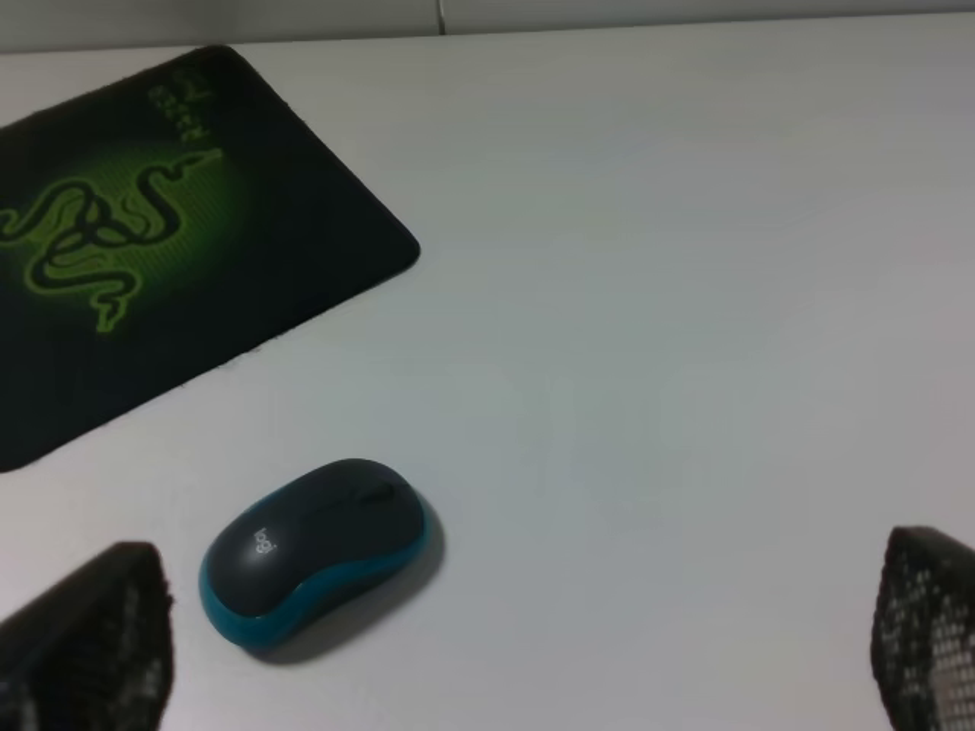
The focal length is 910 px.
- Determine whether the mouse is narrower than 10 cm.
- Yes.
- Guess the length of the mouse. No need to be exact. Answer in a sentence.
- The estimated length of the mouse is 10 cm.
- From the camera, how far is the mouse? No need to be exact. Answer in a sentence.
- The mouse has a depth from the camera of 37 cm.
